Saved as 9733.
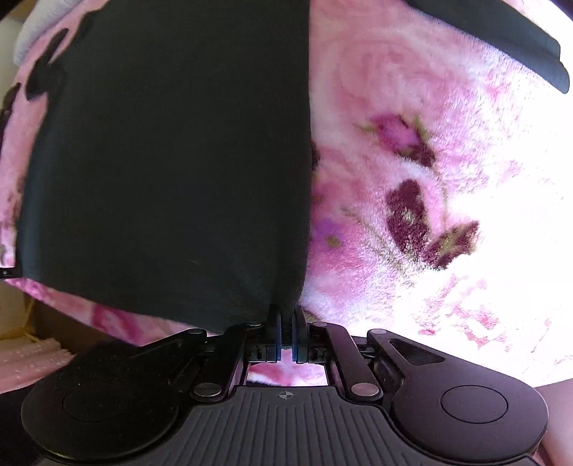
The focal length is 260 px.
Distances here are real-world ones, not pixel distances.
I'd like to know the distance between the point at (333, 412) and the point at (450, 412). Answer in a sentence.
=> The distance from the point at (333, 412) to the point at (450, 412) is 1.1in.
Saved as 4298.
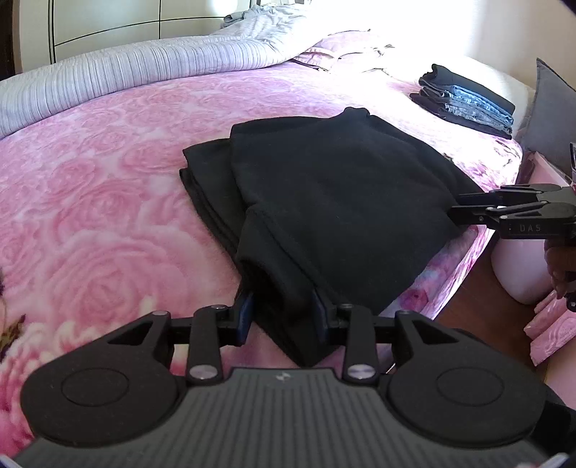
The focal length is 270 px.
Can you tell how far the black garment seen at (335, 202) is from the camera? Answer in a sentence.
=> Relative to the camera, the black garment seen at (335, 202) sits at a depth of 8.5in.
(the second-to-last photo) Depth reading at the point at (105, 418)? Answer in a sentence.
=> The estimated depth of the point at (105, 418) from the camera is 1.6in.
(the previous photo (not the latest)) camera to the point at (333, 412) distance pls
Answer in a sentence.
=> The camera is separated from the point at (333, 412) by 2.1in.
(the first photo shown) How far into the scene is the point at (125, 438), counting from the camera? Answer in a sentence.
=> The range from the camera to the point at (125, 438) is 1.4in.
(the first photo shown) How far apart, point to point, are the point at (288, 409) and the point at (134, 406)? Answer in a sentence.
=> The segment joining the point at (288, 409) and the point at (134, 406) has a length of 1.4in.
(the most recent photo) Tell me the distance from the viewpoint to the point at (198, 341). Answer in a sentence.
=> The distance from the camera to the point at (198, 341) is 3.0in.
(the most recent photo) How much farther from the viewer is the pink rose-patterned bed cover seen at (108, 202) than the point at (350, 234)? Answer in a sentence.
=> The pink rose-patterned bed cover seen at (108, 202) sits deeper in the scene than the point at (350, 234), by 2.0in.
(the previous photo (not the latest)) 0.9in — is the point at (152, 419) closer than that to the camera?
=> nope
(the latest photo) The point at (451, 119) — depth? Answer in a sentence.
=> The camera is separated from the point at (451, 119) by 25.9in.
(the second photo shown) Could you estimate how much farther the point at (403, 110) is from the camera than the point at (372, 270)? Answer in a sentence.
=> Relative to the point at (372, 270), the point at (403, 110) is further back by 18.6in.
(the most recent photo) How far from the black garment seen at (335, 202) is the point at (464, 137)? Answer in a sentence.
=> The point at (464, 137) and the black garment seen at (335, 202) sit about 24.0in from each other.
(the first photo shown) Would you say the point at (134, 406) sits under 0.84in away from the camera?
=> nope
